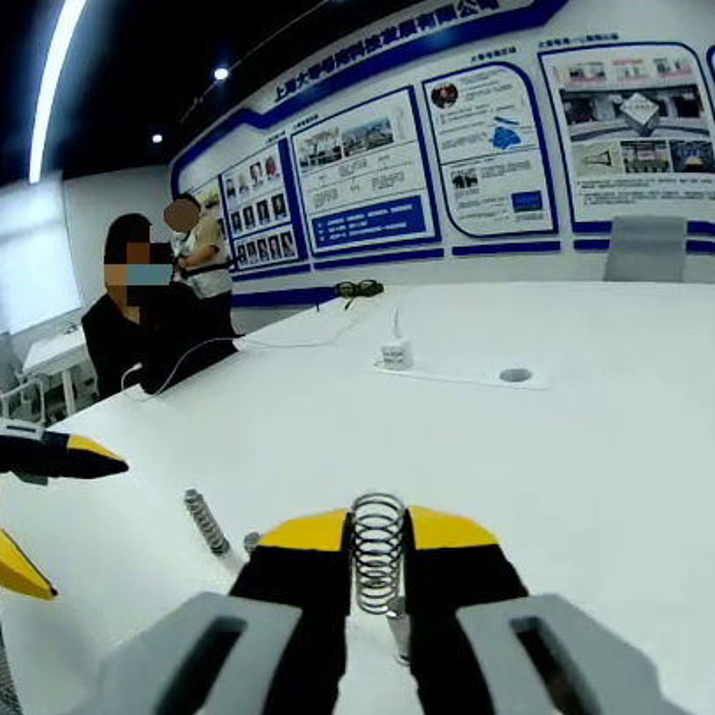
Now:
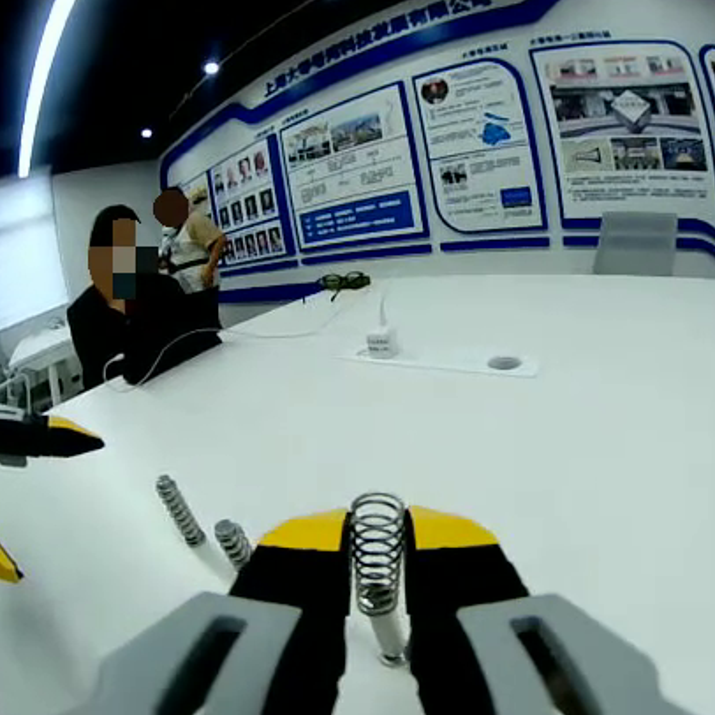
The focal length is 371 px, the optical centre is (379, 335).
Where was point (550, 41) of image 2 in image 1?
[558, 44]
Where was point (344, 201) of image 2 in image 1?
[355, 206]
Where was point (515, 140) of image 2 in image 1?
[525, 143]
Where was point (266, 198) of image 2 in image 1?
[278, 202]
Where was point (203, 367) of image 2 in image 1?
[219, 376]
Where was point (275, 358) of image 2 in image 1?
[291, 368]
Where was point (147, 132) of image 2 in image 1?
[157, 137]
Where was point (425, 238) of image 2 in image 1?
[437, 242]
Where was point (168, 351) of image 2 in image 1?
[184, 361]
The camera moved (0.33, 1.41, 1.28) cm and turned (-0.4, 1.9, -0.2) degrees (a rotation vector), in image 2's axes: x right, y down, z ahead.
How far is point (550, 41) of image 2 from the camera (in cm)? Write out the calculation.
Match in image 1: (558, 44)
Lens distortion: too large to triangulate
Depth by eye ≈ 139.7 cm
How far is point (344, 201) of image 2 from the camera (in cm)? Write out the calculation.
Match in image 1: (355, 206)
Lens distortion: small
Corrected for the turn = (355, 206) rotated by (0.4, -1.9, 0.2) degrees = (343, 203)
Parallax in y = 203 - 201 = 2 px, too small to triangulate
Depth by eye ≈ 254.9 cm
